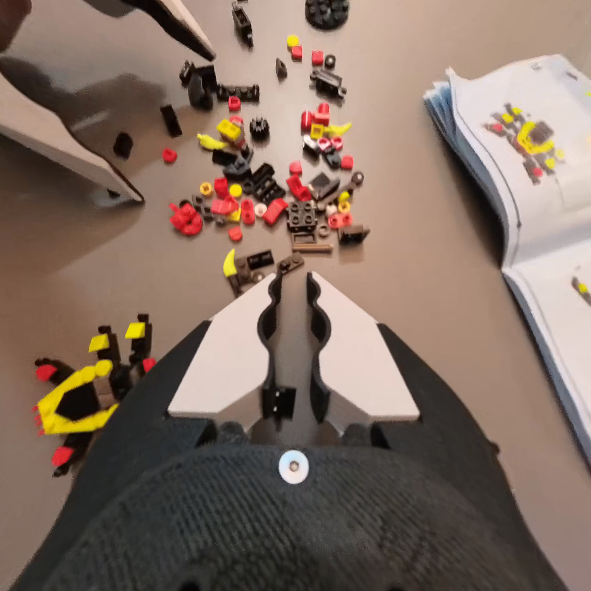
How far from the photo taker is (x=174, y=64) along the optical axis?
176mm

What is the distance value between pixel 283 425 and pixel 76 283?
0.512 ft

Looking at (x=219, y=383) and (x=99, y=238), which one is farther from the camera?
(x=99, y=238)

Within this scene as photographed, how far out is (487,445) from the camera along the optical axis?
58mm

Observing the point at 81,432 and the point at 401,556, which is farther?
the point at 81,432

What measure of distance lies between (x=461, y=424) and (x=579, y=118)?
0.21 meters

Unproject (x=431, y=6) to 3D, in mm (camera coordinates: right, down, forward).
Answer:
(100, -211, 182)

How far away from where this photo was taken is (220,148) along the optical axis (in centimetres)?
16.8

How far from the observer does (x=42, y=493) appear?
14.1 cm

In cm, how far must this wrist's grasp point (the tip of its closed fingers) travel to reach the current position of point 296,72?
14.5

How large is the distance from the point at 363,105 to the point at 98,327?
0.22 metres

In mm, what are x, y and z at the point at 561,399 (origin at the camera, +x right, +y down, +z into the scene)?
(156, 61, 145)

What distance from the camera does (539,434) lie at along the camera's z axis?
0.471ft

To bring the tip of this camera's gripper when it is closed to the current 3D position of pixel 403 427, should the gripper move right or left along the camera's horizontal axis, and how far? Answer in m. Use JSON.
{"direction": "right", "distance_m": 0.027}

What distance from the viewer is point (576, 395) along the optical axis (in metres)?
0.14

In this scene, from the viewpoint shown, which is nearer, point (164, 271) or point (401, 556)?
point (401, 556)

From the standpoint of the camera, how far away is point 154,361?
13.9 cm

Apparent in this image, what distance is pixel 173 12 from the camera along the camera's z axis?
132 mm

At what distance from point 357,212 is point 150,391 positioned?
14.8cm

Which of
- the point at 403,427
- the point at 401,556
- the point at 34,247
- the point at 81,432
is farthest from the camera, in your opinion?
the point at 34,247

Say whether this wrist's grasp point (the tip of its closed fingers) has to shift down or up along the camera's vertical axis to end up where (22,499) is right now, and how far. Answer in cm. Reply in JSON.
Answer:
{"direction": "down", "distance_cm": 13.0}

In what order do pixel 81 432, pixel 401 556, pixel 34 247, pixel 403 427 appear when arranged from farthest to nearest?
pixel 34 247, pixel 81 432, pixel 403 427, pixel 401 556

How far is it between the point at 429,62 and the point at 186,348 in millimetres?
244

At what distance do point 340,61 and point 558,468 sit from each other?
29.2 cm

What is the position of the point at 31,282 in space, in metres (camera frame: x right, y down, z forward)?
(-0.167, -0.008, 0.156)

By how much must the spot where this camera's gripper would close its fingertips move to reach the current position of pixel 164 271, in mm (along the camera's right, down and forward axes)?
(-83, -1, 5)

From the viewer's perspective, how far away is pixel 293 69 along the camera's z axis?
0.18 metres
